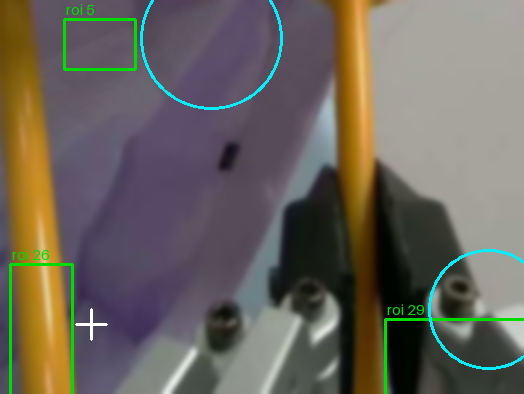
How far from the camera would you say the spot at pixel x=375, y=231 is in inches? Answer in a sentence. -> The distance from the camera to the spot at pixel x=375, y=231 is 4.6 inches.
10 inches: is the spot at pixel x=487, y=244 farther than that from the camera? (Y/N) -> Y
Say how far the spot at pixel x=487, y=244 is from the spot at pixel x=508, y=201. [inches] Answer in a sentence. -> The spot at pixel x=508, y=201 lies at a distance from the spot at pixel x=487, y=244 of about 2.2 inches.
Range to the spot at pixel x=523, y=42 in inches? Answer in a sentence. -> The distance between the lens and the spot at pixel x=523, y=42 is 22.5 inches.
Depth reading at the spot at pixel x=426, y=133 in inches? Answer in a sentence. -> The spot at pixel x=426, y=133 sits 24.2 inches from the camera.
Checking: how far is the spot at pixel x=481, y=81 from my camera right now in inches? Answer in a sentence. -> The spot at pixel x=481, y=81 appears at a camera distance of 23.2 inches.
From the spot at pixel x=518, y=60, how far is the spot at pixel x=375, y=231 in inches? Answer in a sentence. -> The spot at pixel x=518, y=60 and the spot at pixel x=375, y=231 sit about 23.2 inches from each other.
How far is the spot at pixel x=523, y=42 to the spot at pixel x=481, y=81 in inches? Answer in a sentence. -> In the real scene, the spot at pixel x=523, y=42 and the spot at pixel x=481, y=81 are separated by 2.8 inches, point to point.
